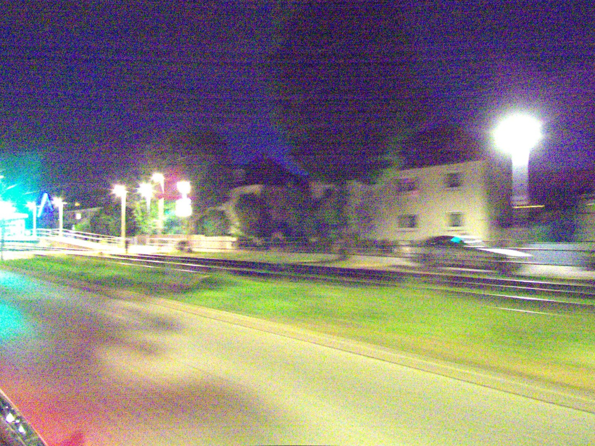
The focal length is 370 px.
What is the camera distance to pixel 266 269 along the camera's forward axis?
15179 mm

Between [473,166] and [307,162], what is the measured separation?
1469cm

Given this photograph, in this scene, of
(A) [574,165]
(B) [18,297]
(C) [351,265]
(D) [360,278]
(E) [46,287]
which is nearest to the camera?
(B) [18,297]

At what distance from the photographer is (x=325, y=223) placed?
25628mm

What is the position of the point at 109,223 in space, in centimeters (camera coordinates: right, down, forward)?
(-2332, 0, 4609)

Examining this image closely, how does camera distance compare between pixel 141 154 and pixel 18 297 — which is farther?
pixel 141 154

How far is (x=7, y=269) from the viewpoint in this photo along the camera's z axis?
47.1 ft

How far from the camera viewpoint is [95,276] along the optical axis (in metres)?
10.7

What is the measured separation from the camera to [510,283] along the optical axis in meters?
11.0

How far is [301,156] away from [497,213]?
1897cm

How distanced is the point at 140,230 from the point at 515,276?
133 ft

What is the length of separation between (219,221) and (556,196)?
5286cm

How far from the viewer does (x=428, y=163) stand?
1112 inches

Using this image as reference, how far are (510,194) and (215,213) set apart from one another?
90.8 feet

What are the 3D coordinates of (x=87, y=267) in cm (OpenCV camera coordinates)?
(-809, 164, 1425)

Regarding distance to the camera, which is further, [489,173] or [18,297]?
[489,173]

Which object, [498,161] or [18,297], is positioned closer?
[18,297]

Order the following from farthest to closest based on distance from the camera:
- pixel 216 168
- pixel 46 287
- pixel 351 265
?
1. pixel 216 168
2. pixel 351 265
3. pixel 46 287

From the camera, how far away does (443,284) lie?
425 inches

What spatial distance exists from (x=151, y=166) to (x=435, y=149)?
24640 millimetres

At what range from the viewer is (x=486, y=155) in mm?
25779

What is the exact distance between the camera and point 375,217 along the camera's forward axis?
31.6m

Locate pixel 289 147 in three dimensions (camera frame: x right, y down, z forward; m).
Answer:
(-0.43, -3.96, 19.92)
